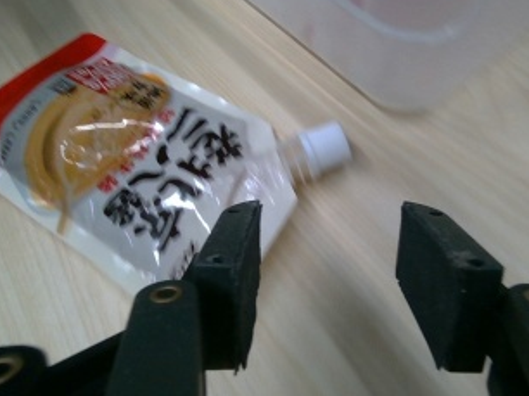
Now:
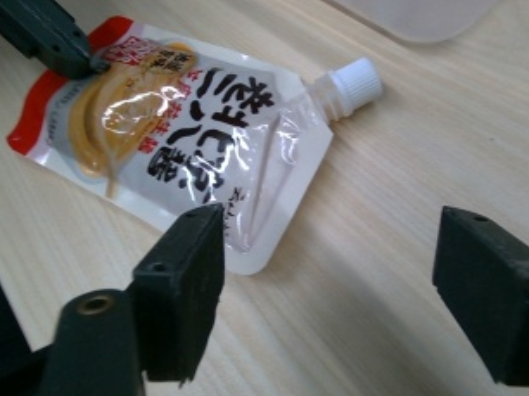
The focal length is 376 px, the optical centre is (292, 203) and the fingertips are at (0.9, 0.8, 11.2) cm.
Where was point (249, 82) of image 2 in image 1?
[220, 130]
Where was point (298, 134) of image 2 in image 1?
[262, 192]
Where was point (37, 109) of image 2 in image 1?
out of view
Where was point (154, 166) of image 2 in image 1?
[111, 207]
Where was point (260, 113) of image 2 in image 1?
[226, 165]
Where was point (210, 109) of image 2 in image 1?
[176, 156]
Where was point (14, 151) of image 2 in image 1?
out of view
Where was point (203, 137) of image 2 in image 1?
[166, 184]
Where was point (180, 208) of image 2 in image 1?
[134, 255]
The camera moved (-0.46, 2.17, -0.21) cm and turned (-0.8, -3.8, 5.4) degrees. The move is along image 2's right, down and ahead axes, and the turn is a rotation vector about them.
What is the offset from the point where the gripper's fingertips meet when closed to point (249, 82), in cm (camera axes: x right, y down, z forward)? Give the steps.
In image 1: (220, 130)
Lens distortion: small
Corrected for the turn = (220, 130) rotated by (0.8, 3.8, -5.4) degrees = (239, 131)
Disparity in y = 131 - 82 = 49 px
Pixels from centre = 131 - 203 = -72 px
Depth = (focal length * move down - pixels from centre * move ahead) / disparity = (376 * 2.17 - (-72) * (-0.21)) / 49 = (815.92 - 15.12) / 49 = 800.8 / 49 = 16.3 cm
Right of the camera = (x - centre x) * depth / focal length = (249 - 292) * 16.3 / 376 = -1.9 cm
Down from the camera = (y - centre y) * depth / focal length = (82 - 203) * 16.3 / 376 = -5.2 cm
From the fingertips = (right, down, depth) - fingertips = (-1.9, -5.2, 16.3) - (0.9, 0.8, 11.2) = (-2.8, -6.0, 5.1) cm
Between the fingers? no
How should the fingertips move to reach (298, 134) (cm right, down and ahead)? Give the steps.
In image 1: (262, 192)
Lens distortion: small
Corrected for the turn = (262, 192) rotated by (0.8, 3.8, -5.4) degrees = (286, 188)
Disparity in y = 188 - 134 = 54 px
Pixels from centre = 188 - 203 = -15 px
Depth = (focal length * move down - pixels from centre * move ahead) / disparity = (376 * 2.17 - (-15) * (-0.21)) / 54 = (815.92 - 3.15) / 54 = 812.77 / 54 = 15.1 cm
Right of the camera = (x - centre x) * depth / focal length = (298 - 292) * 15.1 / 376 = 0.2 cm
Down from the camera = (y - centre y) * depth / focal length = (134 - 203) * 15.1 / 376 = -2.8 cm
From the fingertips = (right, down, depth) - fingertips = (0.2, -2.8, 15.1) - (0.9, 0.8, 11.2) = (-0.7, -3.6, 3.9) cm
Between the fingers? no
